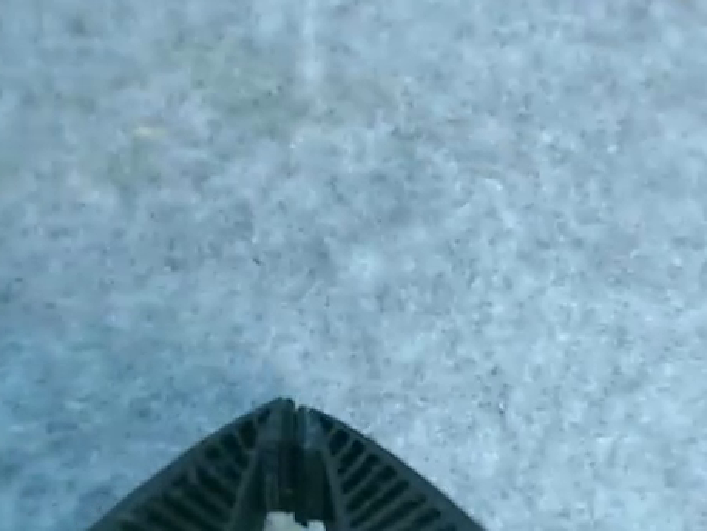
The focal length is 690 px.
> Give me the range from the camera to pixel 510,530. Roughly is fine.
13 centimeters
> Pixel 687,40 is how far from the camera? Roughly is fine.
14 centimeters
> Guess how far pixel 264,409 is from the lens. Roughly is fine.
12 centimeters
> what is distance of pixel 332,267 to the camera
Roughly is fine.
13 centimeters
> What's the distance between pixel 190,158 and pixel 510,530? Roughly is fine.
9 centimeters
